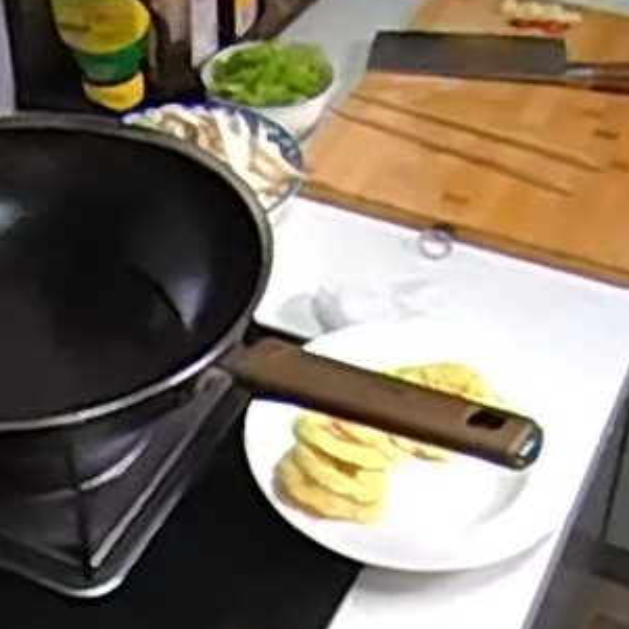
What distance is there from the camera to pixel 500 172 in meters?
1.156

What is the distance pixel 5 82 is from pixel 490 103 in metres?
0.437

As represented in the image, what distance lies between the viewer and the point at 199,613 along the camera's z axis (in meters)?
0.937

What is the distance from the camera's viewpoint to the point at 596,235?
109.2cm

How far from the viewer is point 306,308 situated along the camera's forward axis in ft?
3.369

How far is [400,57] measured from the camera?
1.292 metres

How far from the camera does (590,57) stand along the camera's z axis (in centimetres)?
128.2

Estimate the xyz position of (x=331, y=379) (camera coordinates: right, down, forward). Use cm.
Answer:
(0.9, 3.4, 72.6)

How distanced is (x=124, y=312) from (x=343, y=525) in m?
0.218

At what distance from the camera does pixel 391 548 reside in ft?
2.736

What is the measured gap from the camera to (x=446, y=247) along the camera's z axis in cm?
109.5

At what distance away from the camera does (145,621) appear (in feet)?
3.048

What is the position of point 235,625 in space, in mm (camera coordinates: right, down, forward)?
(-53, 208, 943)

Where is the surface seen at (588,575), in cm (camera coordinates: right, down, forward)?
(33.9, 32.1, 172.5)
